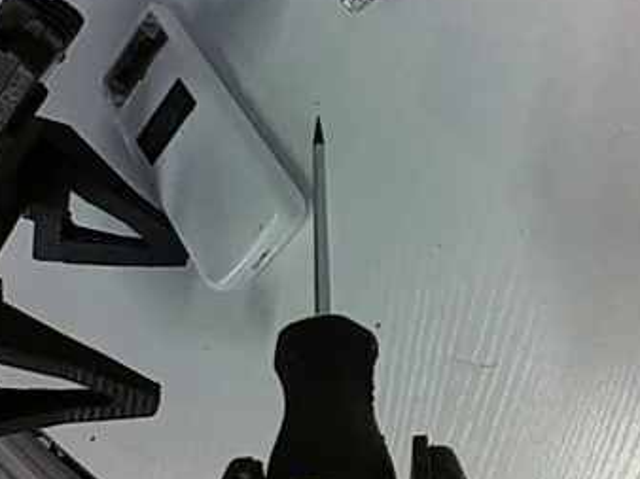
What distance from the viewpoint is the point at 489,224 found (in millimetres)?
207

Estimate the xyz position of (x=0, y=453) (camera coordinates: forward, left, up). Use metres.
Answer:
(0.383, 0.209, -0.146)

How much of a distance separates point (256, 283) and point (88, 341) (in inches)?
5.05

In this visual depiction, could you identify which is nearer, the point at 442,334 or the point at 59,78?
the point at 442,334

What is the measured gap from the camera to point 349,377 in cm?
10.3

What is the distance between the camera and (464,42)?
0.210 meters

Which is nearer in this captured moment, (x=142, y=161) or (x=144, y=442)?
(x=142, y=161)

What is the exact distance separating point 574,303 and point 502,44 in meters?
0.087

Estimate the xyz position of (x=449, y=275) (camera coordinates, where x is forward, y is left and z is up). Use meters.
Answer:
(0.216, -0.043, -0.012)

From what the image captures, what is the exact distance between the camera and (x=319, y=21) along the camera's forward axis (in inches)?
9.60

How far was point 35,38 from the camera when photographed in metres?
0.168

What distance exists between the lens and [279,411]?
25.9 centimetres

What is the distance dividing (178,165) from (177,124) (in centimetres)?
1.7

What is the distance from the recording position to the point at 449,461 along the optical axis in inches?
3.53

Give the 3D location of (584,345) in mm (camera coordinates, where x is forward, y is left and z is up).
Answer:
(190, -81, -35)

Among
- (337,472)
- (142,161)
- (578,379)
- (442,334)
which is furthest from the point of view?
(142,161)

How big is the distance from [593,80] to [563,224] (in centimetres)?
4.6

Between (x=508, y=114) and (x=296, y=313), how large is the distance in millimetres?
111

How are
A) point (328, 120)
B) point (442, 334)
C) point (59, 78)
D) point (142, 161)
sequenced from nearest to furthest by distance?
point (442, 334) < point (328, 120) < point (142, 161) < point (59, 78)

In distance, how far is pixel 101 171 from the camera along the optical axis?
0.261m

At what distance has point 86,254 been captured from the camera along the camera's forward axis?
0.932 ft

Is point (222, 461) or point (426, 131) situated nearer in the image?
point (426, 131)

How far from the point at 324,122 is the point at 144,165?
87 mm
